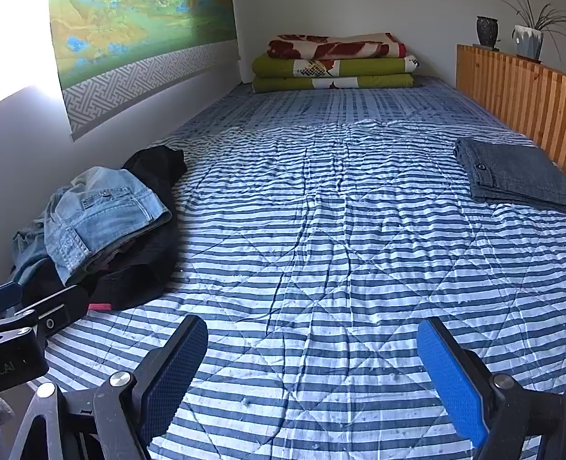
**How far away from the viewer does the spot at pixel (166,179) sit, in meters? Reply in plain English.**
From the viewpoint of this photo, the spot at pixel (166,179) is 0.702 meters away.

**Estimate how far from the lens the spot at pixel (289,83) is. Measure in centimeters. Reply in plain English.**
The z-distance from the camera to the spot at pixel (289,83) is 152.4 centimeters.

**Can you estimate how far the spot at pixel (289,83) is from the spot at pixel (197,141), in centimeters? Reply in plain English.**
The distance from the spot at pixel (197,141) to the spot at pixel (289,83) is 79.2 centimeters.

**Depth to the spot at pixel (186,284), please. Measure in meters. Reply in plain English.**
Along the camera's viewing axis, the spot at pixel (186,284) is 0.454 meters out.

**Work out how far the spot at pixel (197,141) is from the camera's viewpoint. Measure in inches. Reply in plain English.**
The distance from the camera to the spot at pixel (197,141) is 39.6 inches.

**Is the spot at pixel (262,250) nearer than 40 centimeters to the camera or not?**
no

